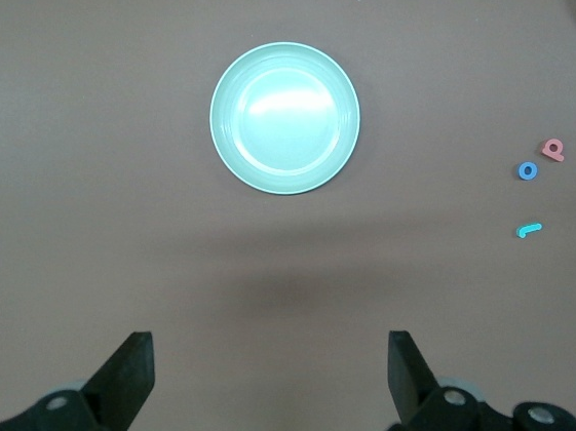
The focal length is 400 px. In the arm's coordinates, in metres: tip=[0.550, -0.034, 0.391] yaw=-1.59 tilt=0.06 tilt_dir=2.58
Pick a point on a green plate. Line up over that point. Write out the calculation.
Green plate: pixel (284, 118)
Spot straight below the gripper: (299, 193)
Gap right in the image ≈ -0.017 m
Gap up in the image ≈ 0.104 m
Image right, in the arm's axes = (cos(yaw), sin(yaw)) = (cos(-1.59), sin(-1.59)) = (-0.019, -1.000)
Image up, in the arm's axes = (-sin(yaw), cos(yaw)) = (1.000, -0.019)
Move = gap right × image right + gap up × image up = -0.017 × (-0.019, -1.000) + 0.104 × (1.000, -0.019) = (0.104, 0.015) m
Target = tip + move = (0.550, -0.034) + (0.104, 0.015) = (0.654, -0.019) m
Distance to move = √(0.104² + 0.015²) = 0.105 m
Lined up before the move (within 0.02 m)? 0.105 ≥ 0.02, so no
